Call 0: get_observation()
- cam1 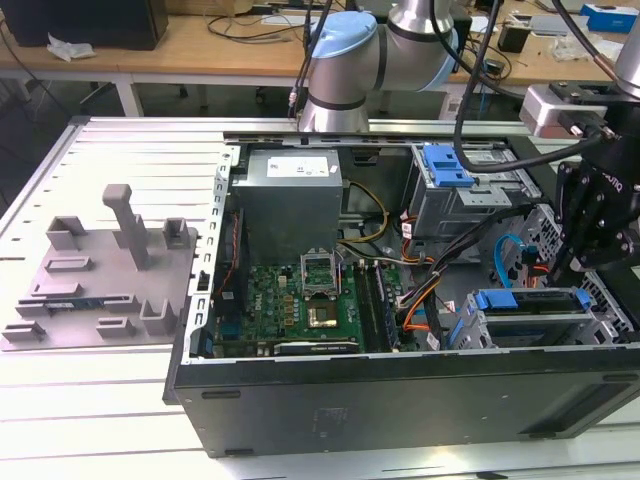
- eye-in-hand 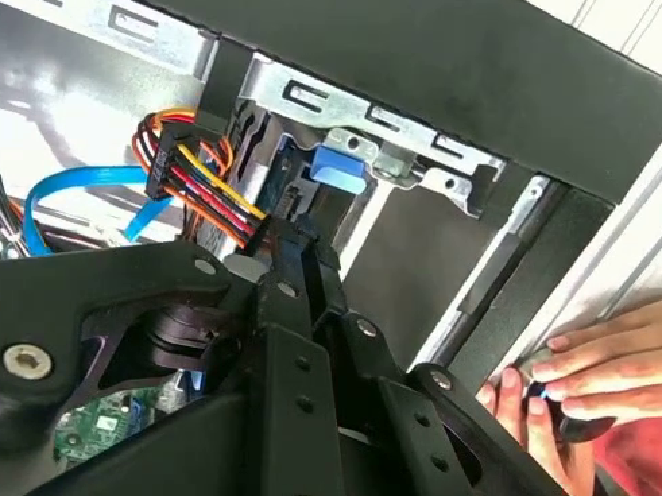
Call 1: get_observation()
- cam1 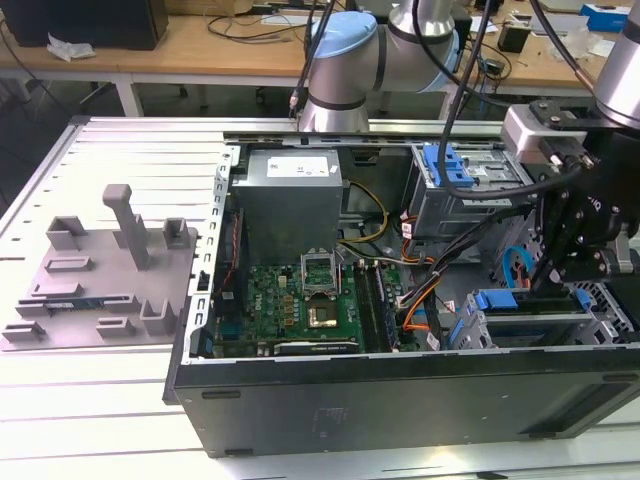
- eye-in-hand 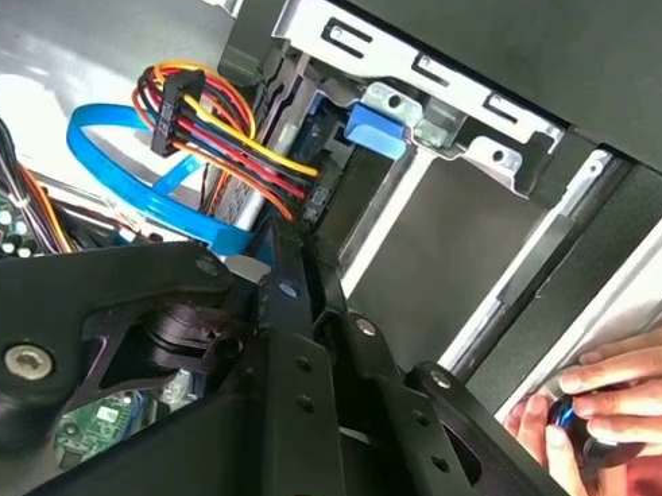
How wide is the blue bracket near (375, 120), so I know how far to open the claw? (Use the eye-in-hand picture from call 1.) 0.010m
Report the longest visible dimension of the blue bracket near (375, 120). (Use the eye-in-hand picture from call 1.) 0.017m
